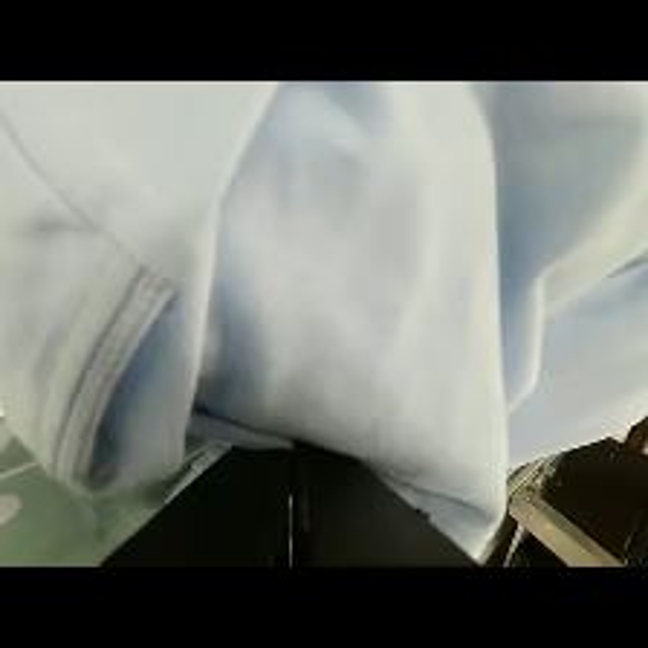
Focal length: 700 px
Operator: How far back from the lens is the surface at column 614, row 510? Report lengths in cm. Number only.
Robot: 52.0
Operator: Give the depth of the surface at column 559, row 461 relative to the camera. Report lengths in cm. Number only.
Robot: 55.3
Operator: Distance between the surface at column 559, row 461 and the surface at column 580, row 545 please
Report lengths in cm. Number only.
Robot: 7.8
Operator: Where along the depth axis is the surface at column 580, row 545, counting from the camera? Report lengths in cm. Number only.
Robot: 49.3
